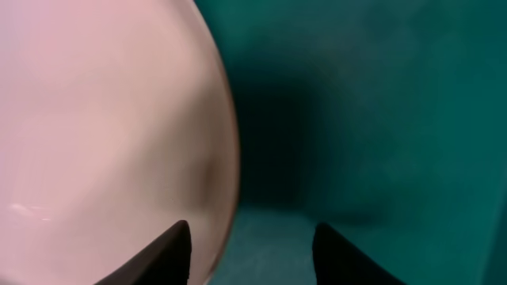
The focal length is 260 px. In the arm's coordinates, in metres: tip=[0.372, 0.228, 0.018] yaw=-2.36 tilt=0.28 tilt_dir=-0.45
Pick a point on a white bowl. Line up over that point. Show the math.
White bowl: pixel (120, 153)
Spot straight below the gripper: (254, 215)
Gap right in the image ~ -0.057 m
Gap up in the image ~ 0.027 m
Image right, in the arm's axes = (cos(yaw), sin(yaw)) = (cos(-2.36), sin(-2.36)) = (-0.710, -0.704)
Image up, in the arm's axes = (-sin(yaw), cos(yaw)) = (0.704, -0.710)
Move = gap right * image right + gap up * image up = -0.057 * (-0.710, -0.704) + 0.027 * (0.704, -0.710) = (0.059, 0.021) m
Target = tip + move = (0.372, 0.228) + (0.059, 0.021) = (0.431, 0.249) m
Distance to move = sqrt(0.059**2 + 0.021**2) = 0.063 m
Lined up before the move (within 0.02 m)? 0.063 >= 0.02, so no
